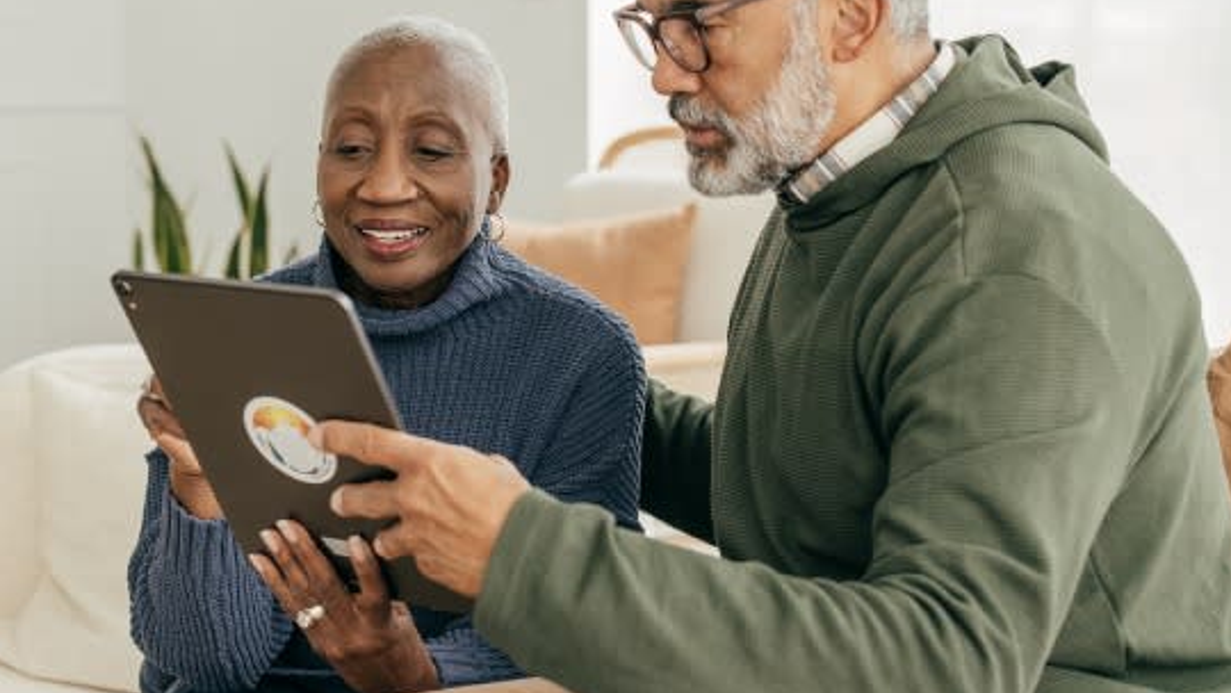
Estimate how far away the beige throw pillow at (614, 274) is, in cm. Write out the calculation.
Endpoints: (501, 237), (695, 237)
Actual span ≈ 30.5 cm
Span in pixels = 695 - 501 = 194 px
Focal length ≈ 2090 px
Distance = focal length * actual span / span in pixels = 2090 * 30.5 / 194 = 328.6 cm
